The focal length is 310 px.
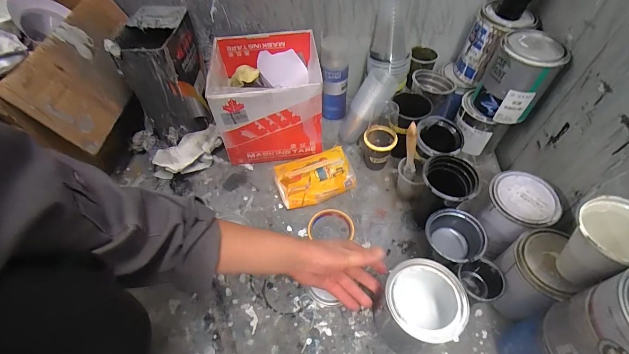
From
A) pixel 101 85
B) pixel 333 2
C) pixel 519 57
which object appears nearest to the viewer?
pixel 519 57

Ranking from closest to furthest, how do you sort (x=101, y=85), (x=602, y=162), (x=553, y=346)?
(x=553, y=346), (x=602, y=162), (x=101, y=85)

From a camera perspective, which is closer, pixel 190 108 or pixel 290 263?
pixel 290 263

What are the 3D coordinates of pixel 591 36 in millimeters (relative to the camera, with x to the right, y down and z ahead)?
(437, -222, 495)

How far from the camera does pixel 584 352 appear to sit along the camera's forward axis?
1.104 feet

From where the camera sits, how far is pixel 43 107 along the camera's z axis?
525mm

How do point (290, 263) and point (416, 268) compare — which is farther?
point (416, 268)

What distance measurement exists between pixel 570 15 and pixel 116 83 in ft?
2.782

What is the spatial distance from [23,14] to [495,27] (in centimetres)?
96.0

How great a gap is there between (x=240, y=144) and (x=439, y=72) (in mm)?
490

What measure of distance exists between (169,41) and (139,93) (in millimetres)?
134

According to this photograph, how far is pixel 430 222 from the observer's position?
1.759 ft

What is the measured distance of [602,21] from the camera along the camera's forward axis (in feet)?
1.563

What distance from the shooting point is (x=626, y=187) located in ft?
1.388

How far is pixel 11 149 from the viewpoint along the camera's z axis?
0.736 feet

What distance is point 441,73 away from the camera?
0.740 metres

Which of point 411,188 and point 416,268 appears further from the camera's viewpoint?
point 411,188

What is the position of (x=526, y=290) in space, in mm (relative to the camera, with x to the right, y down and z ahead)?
(323, 174, 479)

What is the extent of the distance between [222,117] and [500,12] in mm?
568

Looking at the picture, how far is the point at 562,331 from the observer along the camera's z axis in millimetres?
371

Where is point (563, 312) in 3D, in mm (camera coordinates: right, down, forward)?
(306, 166, 386)

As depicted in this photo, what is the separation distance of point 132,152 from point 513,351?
878 millimetres

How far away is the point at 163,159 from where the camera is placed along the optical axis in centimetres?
66.2
